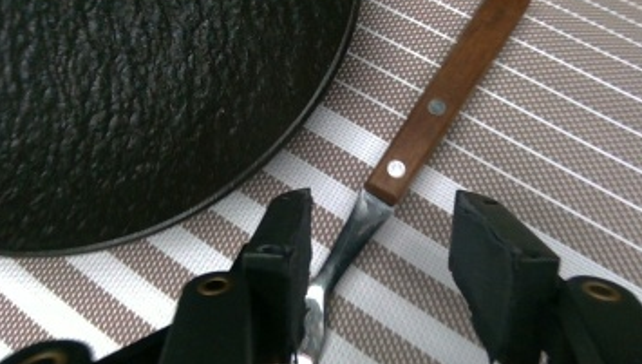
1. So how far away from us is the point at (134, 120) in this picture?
Depth: 157 mm.
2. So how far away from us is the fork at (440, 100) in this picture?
Depth: 143 mm.
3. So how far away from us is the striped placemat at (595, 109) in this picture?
Depth: 144 mm.
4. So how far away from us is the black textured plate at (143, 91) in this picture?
Depth: 161 mm.
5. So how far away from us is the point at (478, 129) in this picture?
Depth: 148 mm.
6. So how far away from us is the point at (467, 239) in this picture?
Depth: 89 mm.
